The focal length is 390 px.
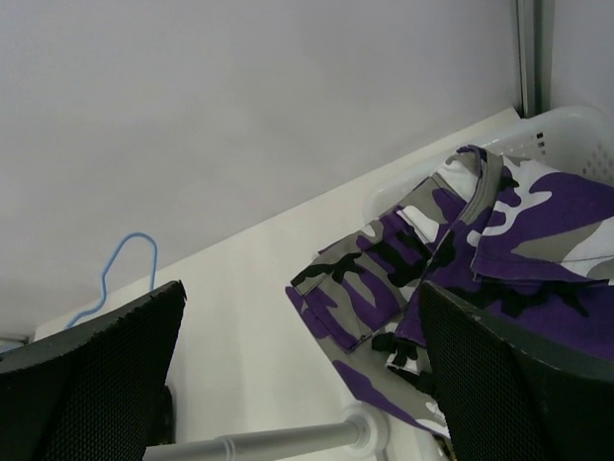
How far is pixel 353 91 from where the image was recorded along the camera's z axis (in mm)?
475

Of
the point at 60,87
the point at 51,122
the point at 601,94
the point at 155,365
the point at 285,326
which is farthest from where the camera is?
the point at 285,326

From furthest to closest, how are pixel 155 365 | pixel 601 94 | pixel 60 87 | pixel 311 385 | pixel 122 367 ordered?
pixel 311 385, pixel 60 87, pixel 601 94, pixel 155 365, pixel 122 367

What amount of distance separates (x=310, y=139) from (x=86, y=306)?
662 mm

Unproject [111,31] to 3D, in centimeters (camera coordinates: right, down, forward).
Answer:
(-18.6, -18.9, 36.7)

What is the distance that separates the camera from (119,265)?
74.2 cm

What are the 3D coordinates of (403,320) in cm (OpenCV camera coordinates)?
(8.5, 7.8, 33.8)

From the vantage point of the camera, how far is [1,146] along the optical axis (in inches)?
18.12

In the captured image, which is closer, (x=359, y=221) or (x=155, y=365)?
(x=155, y=365)

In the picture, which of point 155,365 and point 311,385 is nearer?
point 155,365

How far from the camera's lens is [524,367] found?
7.6 centimetres

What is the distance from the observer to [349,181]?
630 millimetres

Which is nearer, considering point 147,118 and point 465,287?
point 465,287

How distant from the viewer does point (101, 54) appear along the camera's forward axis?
384mm

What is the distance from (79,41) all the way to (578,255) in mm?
477

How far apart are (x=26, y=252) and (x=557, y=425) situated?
78.3 centimetres

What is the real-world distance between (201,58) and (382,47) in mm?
197

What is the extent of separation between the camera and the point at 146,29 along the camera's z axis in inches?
14.61

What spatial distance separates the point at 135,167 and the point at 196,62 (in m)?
0.186

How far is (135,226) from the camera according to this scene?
63.9cm

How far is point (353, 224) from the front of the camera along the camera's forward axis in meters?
0.597

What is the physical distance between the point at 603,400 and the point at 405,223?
1.251ft

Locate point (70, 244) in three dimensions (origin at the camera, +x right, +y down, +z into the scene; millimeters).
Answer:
(-401, 24, 653)
